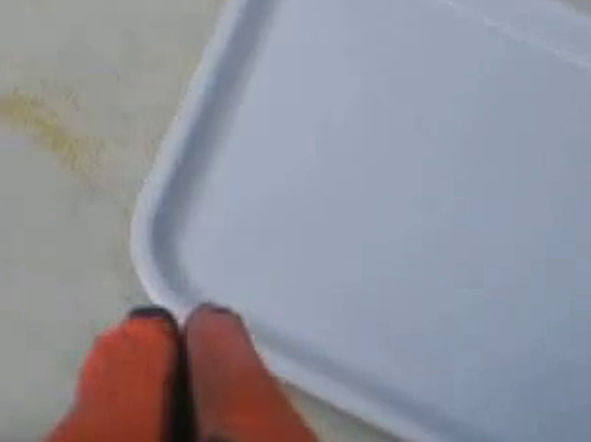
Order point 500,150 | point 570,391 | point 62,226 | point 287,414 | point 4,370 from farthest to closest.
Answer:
1. point 500,150
2. point 570,391
3. point 62,226
4. point 4,370
5. point 287,414

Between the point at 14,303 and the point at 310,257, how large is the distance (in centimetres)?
9.8

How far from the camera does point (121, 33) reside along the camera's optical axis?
33.5 centimetres

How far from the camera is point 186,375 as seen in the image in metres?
0.101

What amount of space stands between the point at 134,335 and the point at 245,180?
0.718ft

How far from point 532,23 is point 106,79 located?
174mm

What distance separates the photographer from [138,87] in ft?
1.075

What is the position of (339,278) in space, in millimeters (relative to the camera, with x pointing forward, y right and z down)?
(319, 14, 19)

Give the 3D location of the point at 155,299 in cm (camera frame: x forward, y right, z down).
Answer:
(28.9, -4.3, 2.4)

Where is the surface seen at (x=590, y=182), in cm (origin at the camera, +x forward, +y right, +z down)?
(36.7, 10.8, -1.5)

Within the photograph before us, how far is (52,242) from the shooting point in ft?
0.960

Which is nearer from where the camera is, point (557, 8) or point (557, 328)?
point (557, 328)

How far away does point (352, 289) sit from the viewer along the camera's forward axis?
318 millimetres

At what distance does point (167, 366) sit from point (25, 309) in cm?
19.5

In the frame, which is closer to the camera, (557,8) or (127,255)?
(127,255)

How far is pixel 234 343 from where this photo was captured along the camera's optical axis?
0.107 metres

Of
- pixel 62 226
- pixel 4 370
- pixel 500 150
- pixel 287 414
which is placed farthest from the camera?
pixel 500 150

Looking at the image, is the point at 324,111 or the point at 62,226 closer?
the point at 62,226

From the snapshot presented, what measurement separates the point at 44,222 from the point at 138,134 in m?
0.047

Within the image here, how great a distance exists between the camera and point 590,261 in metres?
0.352

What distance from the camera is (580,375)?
33.1 cm

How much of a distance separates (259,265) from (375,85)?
9.1 cm

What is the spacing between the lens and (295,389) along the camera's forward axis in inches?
11.72
